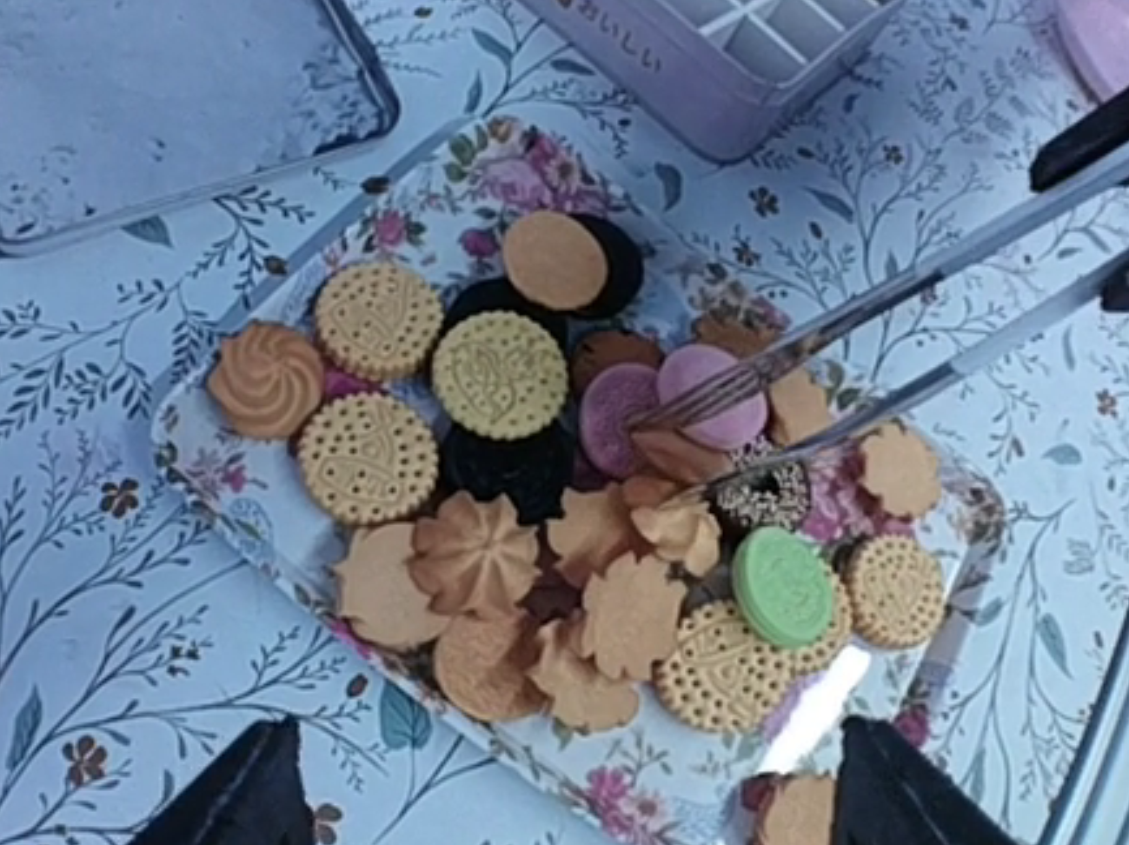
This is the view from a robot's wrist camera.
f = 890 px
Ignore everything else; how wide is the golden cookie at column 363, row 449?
About 4.6 cm.
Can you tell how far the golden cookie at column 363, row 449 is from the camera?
About 29.2 cm.
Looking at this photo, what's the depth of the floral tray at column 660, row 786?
About 27.5 cm.
